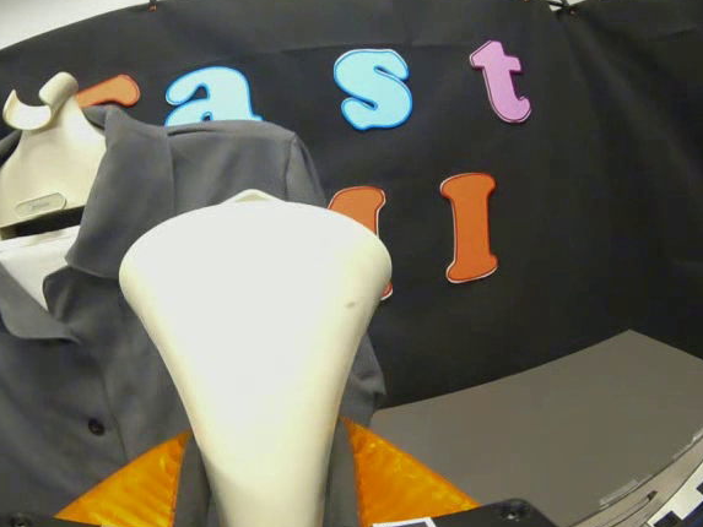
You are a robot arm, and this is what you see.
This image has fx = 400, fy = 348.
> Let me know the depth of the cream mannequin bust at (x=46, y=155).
It's 8.3 in away.
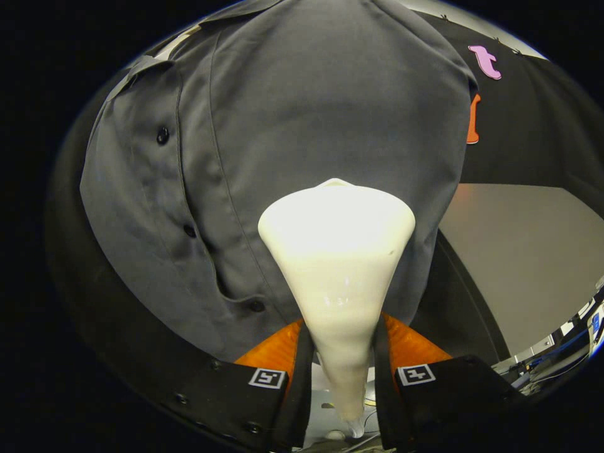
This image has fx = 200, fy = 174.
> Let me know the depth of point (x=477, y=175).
It's 27.3 in away.
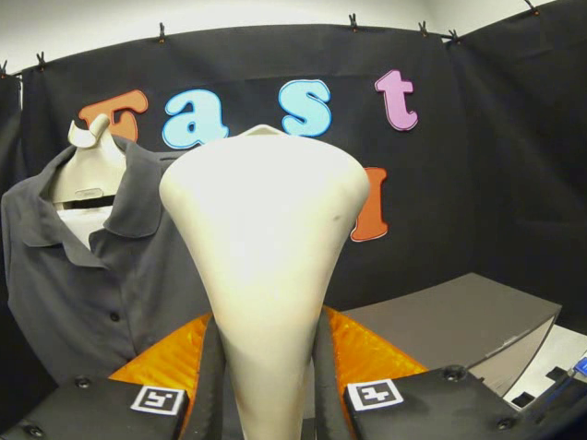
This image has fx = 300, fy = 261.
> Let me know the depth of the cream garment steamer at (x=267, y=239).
It's 4.7 in away.
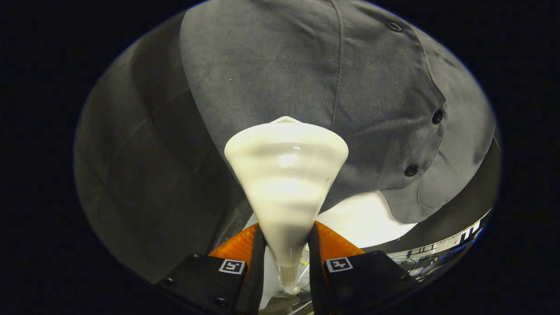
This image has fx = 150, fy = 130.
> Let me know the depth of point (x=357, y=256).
It's 2.2 in away.
